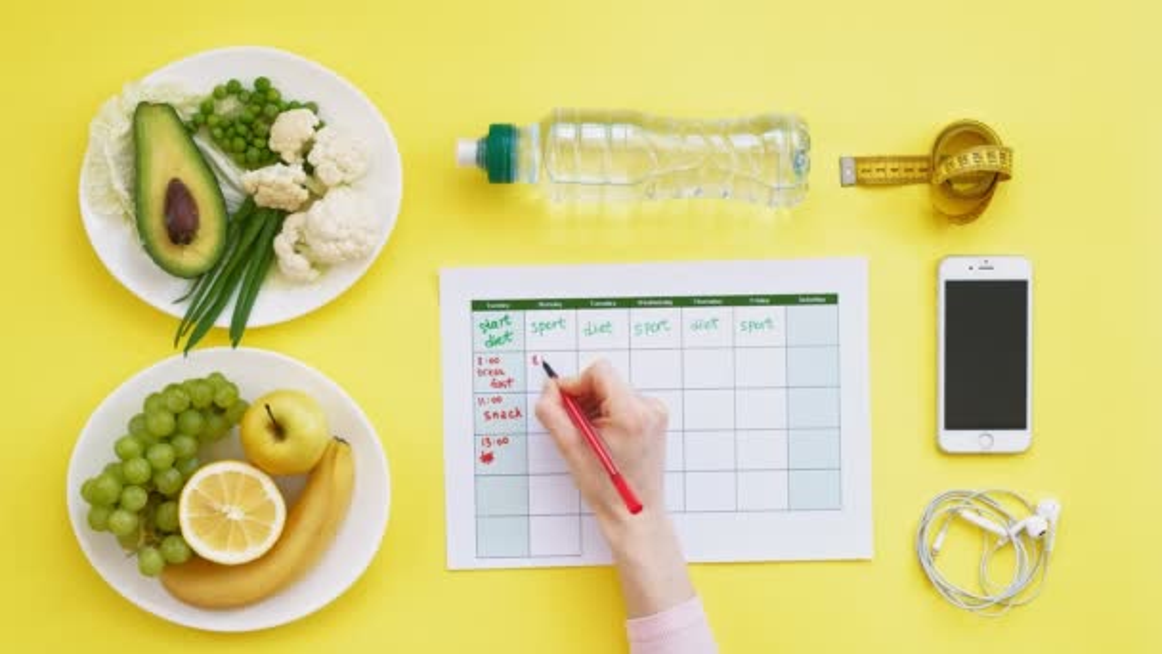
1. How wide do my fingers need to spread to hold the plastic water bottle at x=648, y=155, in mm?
Approximately 56 mm.
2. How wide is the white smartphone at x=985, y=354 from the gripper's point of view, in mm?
Approximately 65 mm.
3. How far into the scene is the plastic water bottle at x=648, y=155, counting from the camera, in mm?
Approximately 933 mm.
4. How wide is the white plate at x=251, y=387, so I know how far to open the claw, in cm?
Approximately 22 cm.
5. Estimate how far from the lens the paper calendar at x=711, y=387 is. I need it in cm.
Approximately 96 cm.
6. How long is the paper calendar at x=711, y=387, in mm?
Approximately 299 mm.
